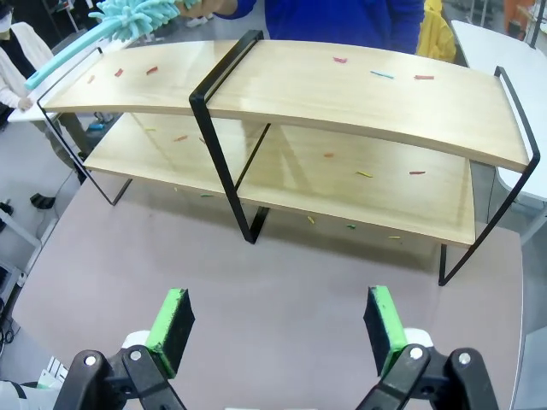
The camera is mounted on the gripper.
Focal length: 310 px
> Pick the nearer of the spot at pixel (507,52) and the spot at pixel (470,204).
the spot at pixel (470,204)
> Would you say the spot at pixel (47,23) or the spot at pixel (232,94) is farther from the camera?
the spot at pixel (47,23)
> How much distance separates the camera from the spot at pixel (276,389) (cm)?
47.3cm
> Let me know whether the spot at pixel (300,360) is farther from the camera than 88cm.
no
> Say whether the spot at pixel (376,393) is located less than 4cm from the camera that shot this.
no
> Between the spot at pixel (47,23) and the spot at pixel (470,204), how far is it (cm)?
619.7cm
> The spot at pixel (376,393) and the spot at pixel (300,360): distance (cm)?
47.5cm
